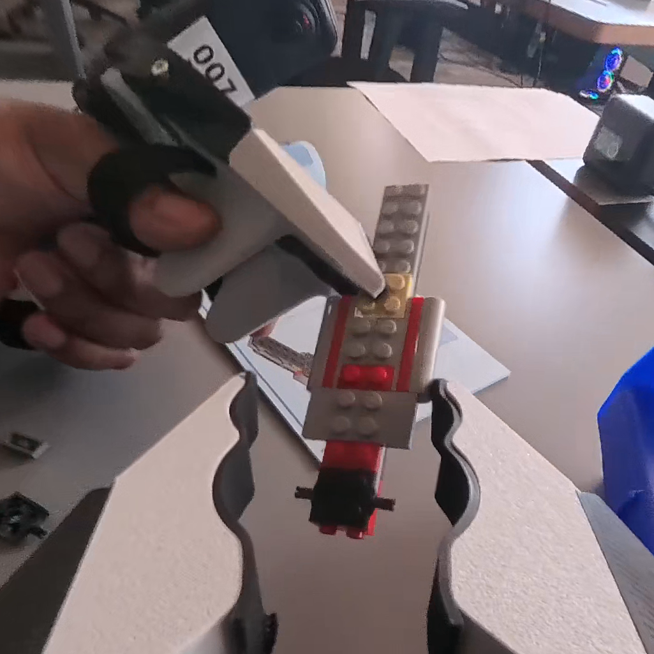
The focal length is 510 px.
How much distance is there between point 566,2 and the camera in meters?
1.179

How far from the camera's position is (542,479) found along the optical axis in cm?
9.2

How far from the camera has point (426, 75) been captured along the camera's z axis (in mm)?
2129

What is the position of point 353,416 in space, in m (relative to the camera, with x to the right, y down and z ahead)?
(0.008, 0.028, 0.143)

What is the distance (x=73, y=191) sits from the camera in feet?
0.651

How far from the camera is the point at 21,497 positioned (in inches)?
7.44

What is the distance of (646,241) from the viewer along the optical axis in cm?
42.8

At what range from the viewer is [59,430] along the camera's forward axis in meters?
0.223

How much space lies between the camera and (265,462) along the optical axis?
219 millimetres

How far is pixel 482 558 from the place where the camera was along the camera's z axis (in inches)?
2.88
